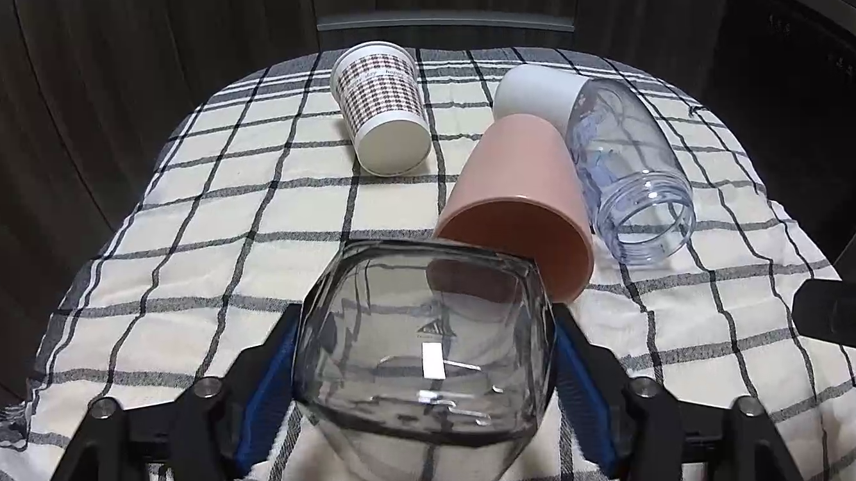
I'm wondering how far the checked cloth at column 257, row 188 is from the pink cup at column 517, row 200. About 0.199 m
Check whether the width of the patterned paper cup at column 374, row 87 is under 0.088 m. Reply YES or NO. YES
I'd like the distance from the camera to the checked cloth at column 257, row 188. About 0.270 m
